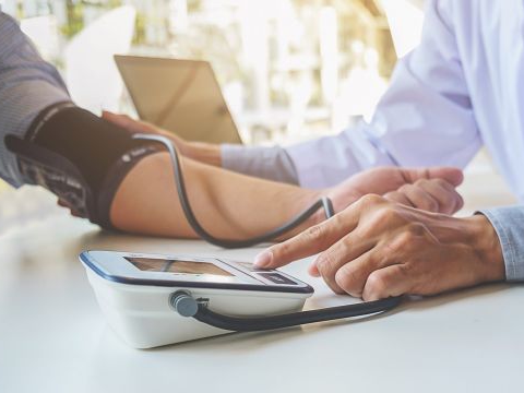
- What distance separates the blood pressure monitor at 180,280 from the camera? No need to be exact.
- About 0.59 m.
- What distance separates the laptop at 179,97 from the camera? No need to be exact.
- About 1.32 m.
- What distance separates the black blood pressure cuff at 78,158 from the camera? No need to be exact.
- About 0.89 m.
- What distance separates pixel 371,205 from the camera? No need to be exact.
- About 0.71 m.
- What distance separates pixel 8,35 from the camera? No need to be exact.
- About 0.97 m.
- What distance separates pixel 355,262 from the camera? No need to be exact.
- About 0.67 m.
